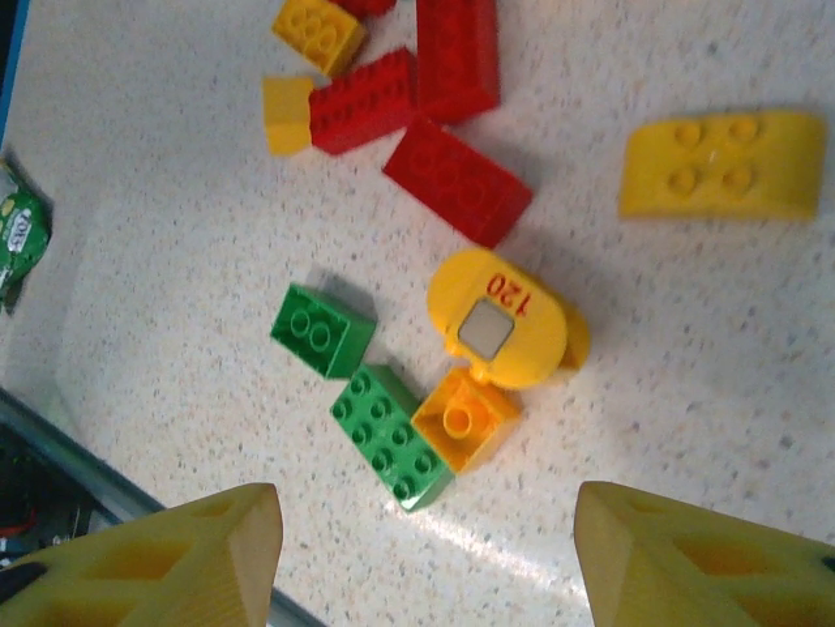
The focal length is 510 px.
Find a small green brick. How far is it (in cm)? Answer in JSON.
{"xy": [375, 408], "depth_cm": 23.2}
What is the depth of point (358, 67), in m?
0.287
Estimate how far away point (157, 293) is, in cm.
37.4
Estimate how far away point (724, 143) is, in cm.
16.8
